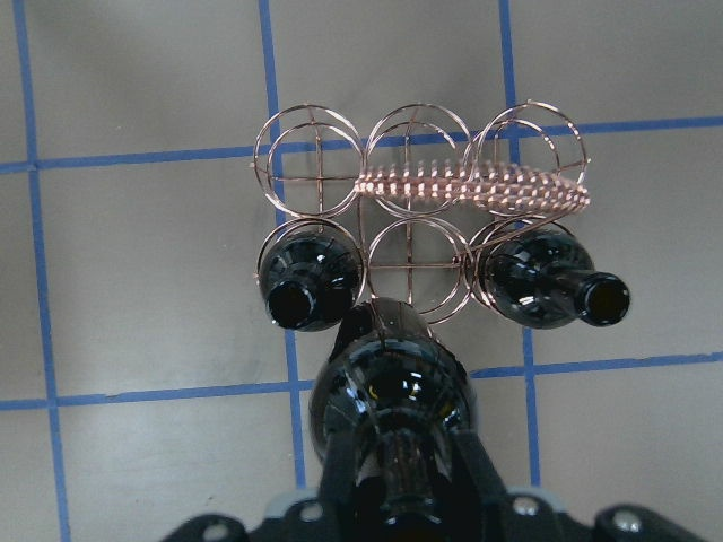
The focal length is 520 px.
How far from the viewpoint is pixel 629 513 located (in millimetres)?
104

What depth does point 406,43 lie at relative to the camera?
0.51m

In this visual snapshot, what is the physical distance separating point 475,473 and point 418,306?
15.41 inches

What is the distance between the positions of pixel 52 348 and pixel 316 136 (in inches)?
13.37

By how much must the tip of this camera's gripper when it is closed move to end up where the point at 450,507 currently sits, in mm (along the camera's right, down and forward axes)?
(9, -1, -32)

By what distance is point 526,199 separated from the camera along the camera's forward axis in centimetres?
24.9

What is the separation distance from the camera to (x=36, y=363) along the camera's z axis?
0.52 m

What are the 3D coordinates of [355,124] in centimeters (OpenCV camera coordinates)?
(-1.3, -14.1, 51.6)

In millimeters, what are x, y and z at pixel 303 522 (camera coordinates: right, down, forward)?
(-13, 53, 108)

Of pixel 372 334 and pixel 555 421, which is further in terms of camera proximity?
pixel 555 421

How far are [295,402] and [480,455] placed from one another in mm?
407

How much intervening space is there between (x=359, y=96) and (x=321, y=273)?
258mm

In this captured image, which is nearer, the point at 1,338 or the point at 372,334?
the point at 372,334

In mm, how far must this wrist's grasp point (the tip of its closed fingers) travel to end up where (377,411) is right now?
23

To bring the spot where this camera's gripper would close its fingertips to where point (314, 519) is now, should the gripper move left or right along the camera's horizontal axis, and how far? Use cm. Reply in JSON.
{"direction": "left", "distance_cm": 2.2}

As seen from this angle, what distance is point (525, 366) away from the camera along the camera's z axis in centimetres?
52.4

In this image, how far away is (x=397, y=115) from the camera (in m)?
0.52

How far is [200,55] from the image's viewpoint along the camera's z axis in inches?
20.21

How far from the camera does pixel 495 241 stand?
396mm

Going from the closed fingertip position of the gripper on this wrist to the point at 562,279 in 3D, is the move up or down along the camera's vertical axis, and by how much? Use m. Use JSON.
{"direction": "up", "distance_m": 0.053}

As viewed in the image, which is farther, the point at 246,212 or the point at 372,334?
the point at 246,212

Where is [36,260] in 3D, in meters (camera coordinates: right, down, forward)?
(-0.331, -0.007, 0.519)

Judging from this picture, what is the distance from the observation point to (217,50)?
51.3cm

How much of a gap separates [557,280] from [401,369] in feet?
0.53

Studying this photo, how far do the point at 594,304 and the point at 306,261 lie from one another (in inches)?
6.80
